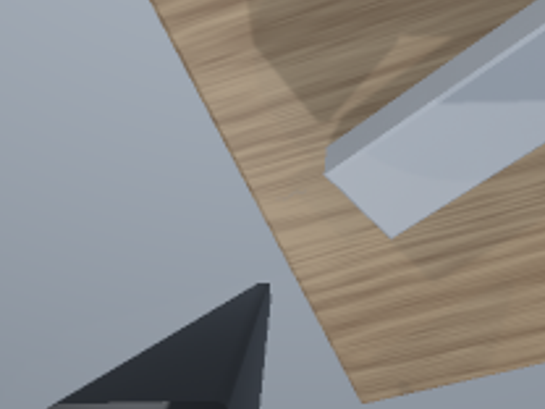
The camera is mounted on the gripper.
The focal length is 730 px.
- line length pixel (541,208) to the block near (478,114): 0.048 m
- nearest to cam (pixel (242,153)|the block near (478,114)): the block near (478,114)
- pixel (423,145)/pixel (349,263) closer to camera: pixel (423,145)
- d(pixel (242,153), pixel (423,145)): 0.051 m
- pixel (541,208) z-depth: 0.201 m
